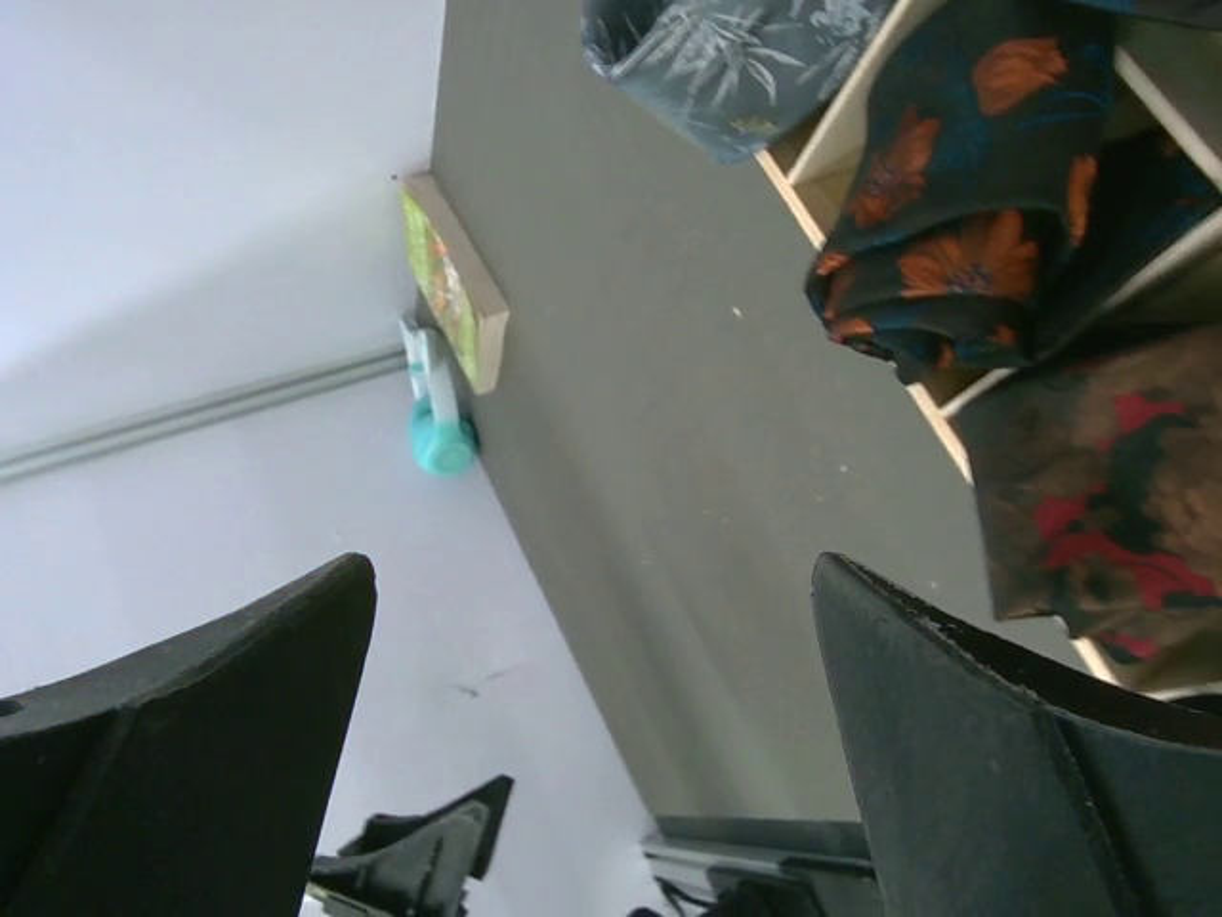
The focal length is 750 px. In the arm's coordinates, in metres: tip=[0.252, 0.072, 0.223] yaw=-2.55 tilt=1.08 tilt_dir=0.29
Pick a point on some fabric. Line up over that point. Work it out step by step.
Fabric: pixel (1096, 444)
Going straight down, the gripper lands at: (1051, 391)
Error right in the image ~ 0.017 m
Error up in the image ~ -0.008 m
Image right, in the arm's axes = (cos(yaw), sin(yaw)) = (cos(-2.55), sin(-2.55)) = (-0.830, -0.558)
Image up, in the arm's axes = (-sin(yaw), cos(yaw)) = (0.558, -0.830)
Move = error right * image right + error up * image up = 0.017 * (-0.830, -0.558) + (-0.008) * (0.558, -0.830) = (-0.019, -0.003) m
New position = tip + move = (0.252, 0.072) + (-0.019, -0.003) = (0.233, 0.069) m
Distance to move = sqrt((-0.019)**2 + (-0.003)**2) = 0.019 m
Lined up before the move (within 0.02 m)? 0.019 < 0.02, so yes
